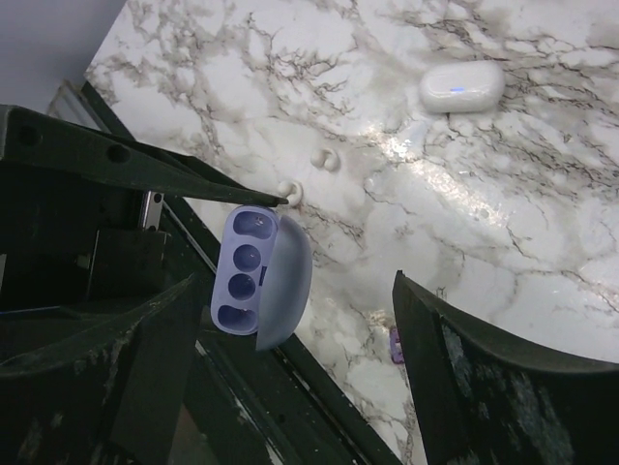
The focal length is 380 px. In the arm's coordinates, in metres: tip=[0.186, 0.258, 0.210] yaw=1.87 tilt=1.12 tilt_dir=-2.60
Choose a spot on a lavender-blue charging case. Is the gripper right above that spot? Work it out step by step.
Lavender-blue charging case: pixel (263, 280)
Where the gripper would land: (412, 296)
Offset right in the picture ≈ -0.021 m
Offset up in the picture ≈ 0.003 m
Picture right, in the arm's axes = (cos(yaw), sin(yaw)) = (cos(1.87), sin(1.87)) = (-0.295, 0.956)
Picture up, in the arm's axes = (-sin(yaw), cos(yaw)) = (-0.956, -0.295)
Move = offset right × picture right + offset up × picture up = -0.021 × (-0.295, 0.956) + 0.003 × (-0.956, -0.295) = (0.003, -0.021) m
Target = tip + move = (0.186, 0.258) + (0.003, -0.021) = (0.189, 0.237) m
Length of the move = √(0.003² + (-0.021)²) = 0.021 m
Lined up (within 0.02 m)? 0.021 ≥ 0.02, so no
